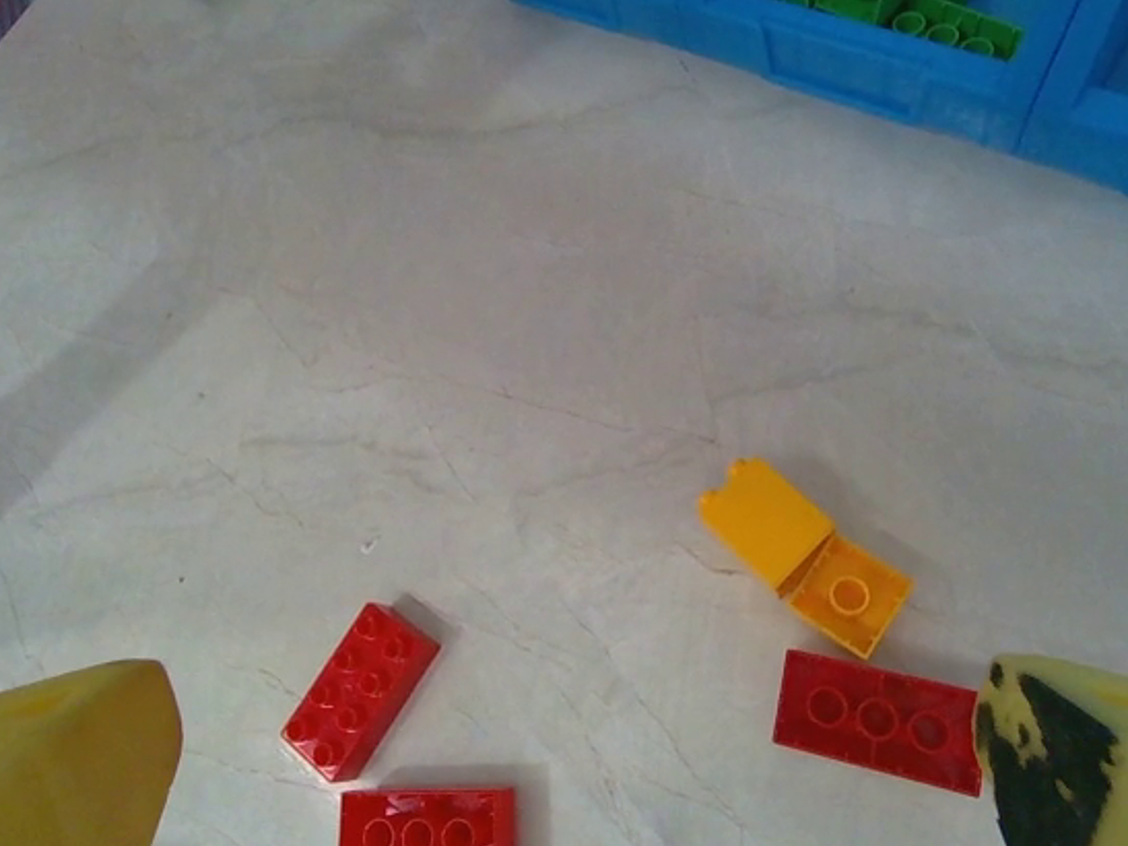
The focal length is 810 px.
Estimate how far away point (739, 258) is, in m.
0.365
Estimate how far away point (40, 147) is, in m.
0.545
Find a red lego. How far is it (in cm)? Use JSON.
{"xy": [852, 712], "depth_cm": 27.0}
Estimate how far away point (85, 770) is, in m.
0.077
